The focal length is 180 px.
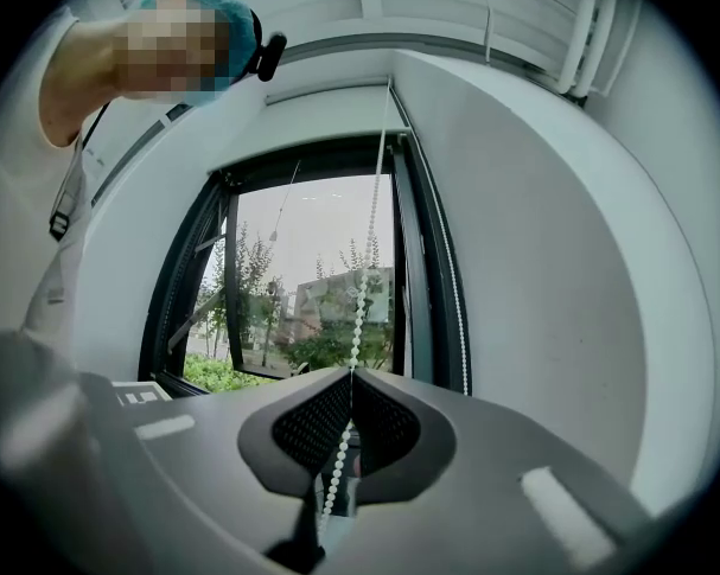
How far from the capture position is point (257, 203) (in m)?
0.60

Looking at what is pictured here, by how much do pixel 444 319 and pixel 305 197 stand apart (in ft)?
1.92

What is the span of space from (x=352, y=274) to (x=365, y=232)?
14.2cm

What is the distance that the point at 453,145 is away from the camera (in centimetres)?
24.3

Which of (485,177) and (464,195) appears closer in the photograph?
(485,177)

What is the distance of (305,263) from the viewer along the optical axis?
58.8 centimetres

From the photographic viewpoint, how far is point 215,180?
1.670ft

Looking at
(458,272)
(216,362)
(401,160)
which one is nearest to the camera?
(458,272)

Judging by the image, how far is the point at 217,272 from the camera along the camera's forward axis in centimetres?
58.0

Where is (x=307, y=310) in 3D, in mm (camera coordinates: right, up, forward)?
(-178, -77, 593)

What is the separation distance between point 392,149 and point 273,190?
1.474 feet

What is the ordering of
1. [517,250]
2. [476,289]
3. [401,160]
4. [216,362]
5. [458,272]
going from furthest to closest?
[216,362]
[401,160]
[458,272]
[476,289]
[517,250]

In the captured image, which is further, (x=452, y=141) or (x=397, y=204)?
(x=397, y=204)

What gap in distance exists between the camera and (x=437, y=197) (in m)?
0.34

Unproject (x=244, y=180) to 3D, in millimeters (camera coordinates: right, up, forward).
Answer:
(-451, 420, 566)

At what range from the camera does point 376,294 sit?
56.5 cm

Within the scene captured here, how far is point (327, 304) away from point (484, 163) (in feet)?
1.75

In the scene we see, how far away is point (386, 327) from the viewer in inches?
22.39

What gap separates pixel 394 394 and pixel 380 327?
506mm

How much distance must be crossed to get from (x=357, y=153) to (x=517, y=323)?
23.80 inches

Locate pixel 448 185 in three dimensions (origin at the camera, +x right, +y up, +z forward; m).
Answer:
(0.171, 0.195, 0.296)

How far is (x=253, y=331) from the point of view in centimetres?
61.5

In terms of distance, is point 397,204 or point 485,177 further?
point 397,204
